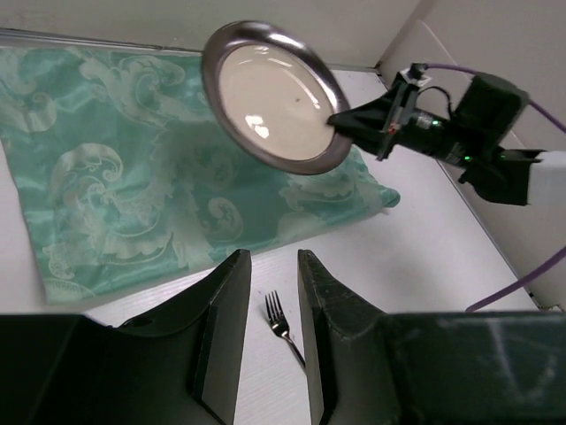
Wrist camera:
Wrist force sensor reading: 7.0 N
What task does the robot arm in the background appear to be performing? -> Holding or moving a plate
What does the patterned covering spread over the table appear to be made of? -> It appears to be made of woven fabric.
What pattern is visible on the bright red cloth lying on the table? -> The cloth is green, with pale swirling patterns.
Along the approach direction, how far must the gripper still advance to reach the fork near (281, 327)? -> around 9.0 centimetres
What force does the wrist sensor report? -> The wrist sensor reports a force of 7.0 N.
